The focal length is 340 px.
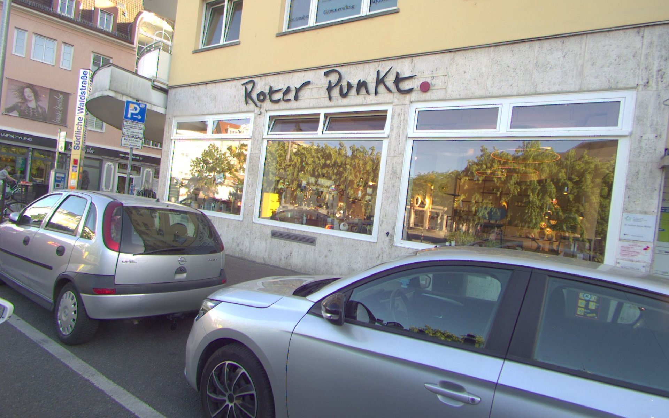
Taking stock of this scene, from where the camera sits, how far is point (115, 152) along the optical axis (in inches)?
952

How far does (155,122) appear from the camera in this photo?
38.0ft

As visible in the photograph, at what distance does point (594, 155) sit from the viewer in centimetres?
844

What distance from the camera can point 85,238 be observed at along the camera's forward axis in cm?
328

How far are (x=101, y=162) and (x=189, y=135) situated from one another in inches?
746

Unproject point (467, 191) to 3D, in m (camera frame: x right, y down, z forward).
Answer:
(7.27, -1.45, 18.97)

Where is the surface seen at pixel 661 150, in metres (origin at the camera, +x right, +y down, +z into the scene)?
(4.35, -0.87, 4.60)

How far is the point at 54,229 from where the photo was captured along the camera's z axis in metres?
3.75

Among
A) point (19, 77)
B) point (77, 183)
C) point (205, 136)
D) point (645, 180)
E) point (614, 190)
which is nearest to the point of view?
point (645, 180)

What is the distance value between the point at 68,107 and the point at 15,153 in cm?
719

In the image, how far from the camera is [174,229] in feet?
12.3

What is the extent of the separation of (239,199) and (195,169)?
305 cm

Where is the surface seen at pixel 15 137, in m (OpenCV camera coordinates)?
(-19.52, -4.73, 20.95)

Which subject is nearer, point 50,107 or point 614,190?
point 614,190

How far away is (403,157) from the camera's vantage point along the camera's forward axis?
6426mm

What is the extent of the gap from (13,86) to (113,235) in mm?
25826

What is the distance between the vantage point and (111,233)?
128 inches

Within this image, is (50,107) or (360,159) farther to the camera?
(50,107)

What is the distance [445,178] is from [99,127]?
949 inches

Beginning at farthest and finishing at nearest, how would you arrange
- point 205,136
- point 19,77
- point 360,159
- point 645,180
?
point 19,77
point 360,159
point 205,136
point 645,180

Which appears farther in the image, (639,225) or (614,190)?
(614,190)

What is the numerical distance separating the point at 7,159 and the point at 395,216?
30.1m

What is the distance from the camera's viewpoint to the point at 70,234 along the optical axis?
3.52 meters
